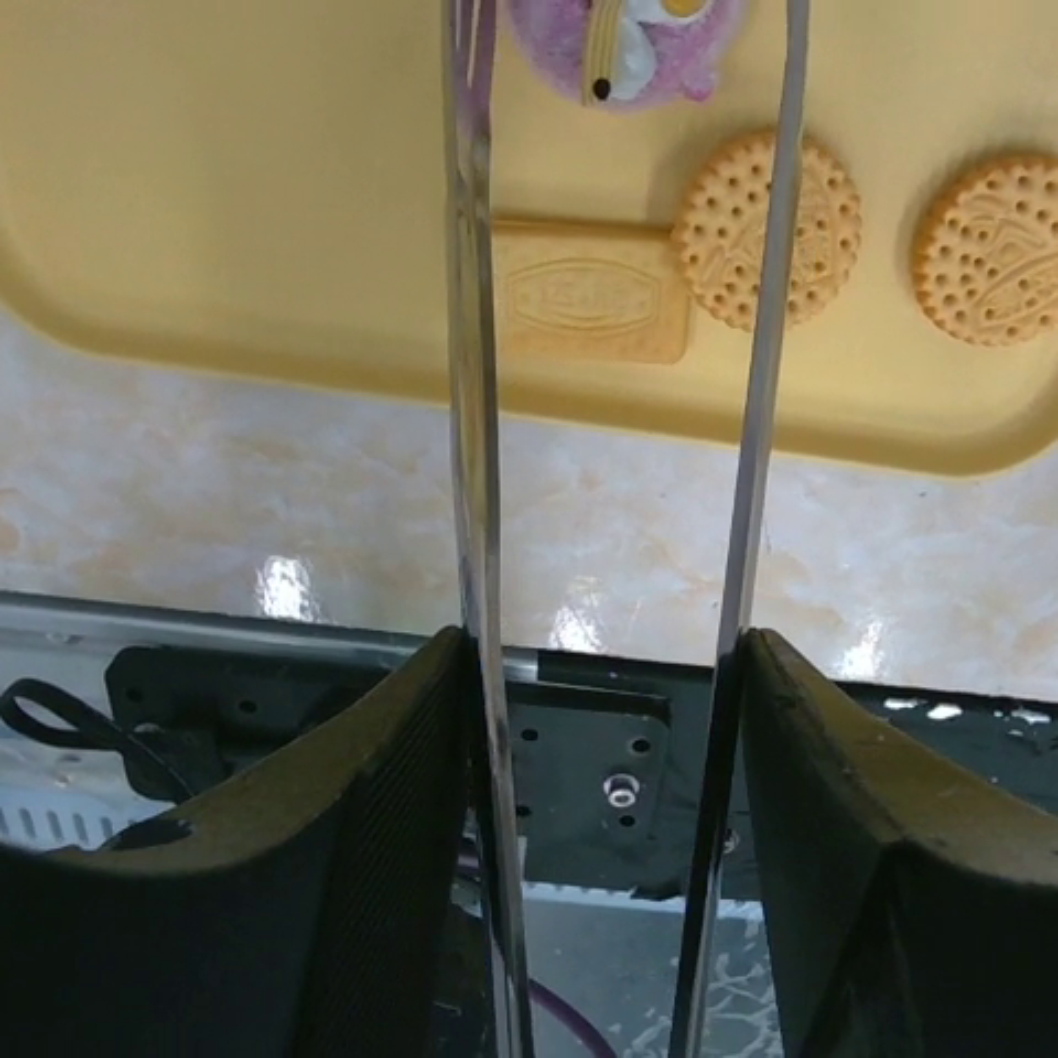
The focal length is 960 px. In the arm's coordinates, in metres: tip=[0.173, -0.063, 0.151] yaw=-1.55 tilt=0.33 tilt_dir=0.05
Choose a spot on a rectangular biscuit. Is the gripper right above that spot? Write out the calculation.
Rectangular biscuit: at (587, 294)
Where the gripper would land: (611, 355)
Error right in the picture ~ -0.007 m
Error up in the picture ~ 0.017 m
Picture right, in the arm's axes = (cos(yaw), sin(yaw)) = (cos(-1.55), sin(-1.55)) = (0.021, -1.000)
Picture up, in the arm's axes = (-sin(yaw), cos(yaw)) = (1.000, 0.021)
Move = error right * picture right + error up * picture up = -0.007 * (0.021, -1.000) + 0.017 * (1.000, 0.021) = (0.017, 0.007) m
New position = tip + move = (0.173, -0.063) + (0.017, 0.007) = (0.190, -0.056) m
Length of the move = sqrt(0.017**2 + 0.007**2) = 0.018 m
Lined up (within 0.02 m)? 0.018 < 0.02, so yes
